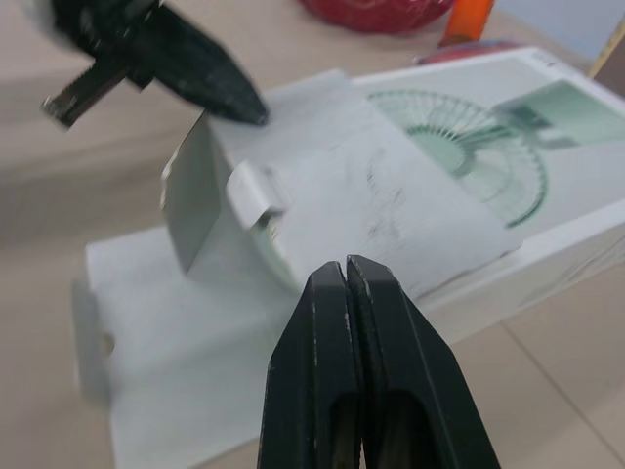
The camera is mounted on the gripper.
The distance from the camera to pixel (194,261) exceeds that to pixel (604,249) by 0.058 m.
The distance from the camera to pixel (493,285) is 0.145 m.
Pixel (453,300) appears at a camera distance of 0.137 m.
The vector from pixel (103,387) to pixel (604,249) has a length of 0.264 m.
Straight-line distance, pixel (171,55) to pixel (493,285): 0.171 m.
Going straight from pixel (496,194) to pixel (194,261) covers 0.177 m.
